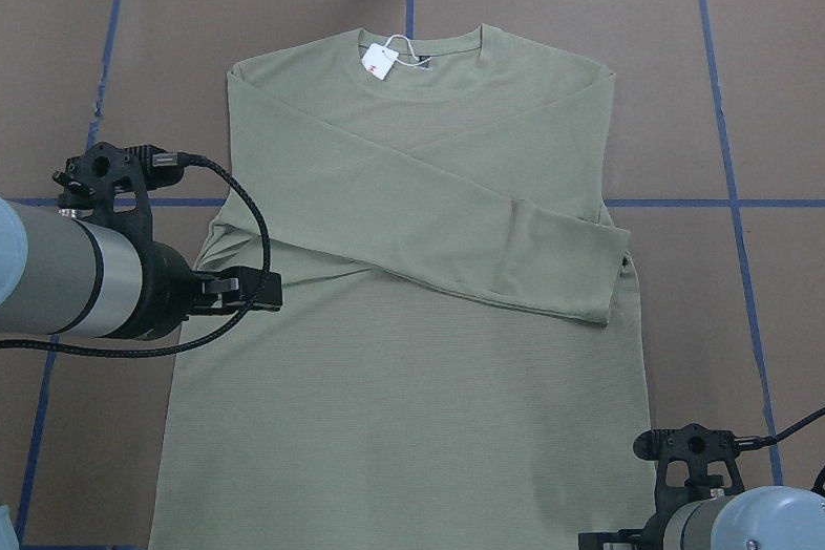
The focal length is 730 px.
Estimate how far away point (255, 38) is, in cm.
98.3
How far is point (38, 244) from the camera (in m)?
0.40
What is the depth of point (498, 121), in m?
0.94
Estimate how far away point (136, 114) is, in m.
0.94
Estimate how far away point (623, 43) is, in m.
0.98
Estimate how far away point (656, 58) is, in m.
0.98
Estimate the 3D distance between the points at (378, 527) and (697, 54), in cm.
73.2
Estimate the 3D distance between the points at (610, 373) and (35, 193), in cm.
72.0
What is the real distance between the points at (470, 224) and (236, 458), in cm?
37.7
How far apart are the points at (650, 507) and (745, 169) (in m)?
0.45
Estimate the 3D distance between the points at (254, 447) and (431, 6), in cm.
62.7
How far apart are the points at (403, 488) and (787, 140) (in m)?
0.65
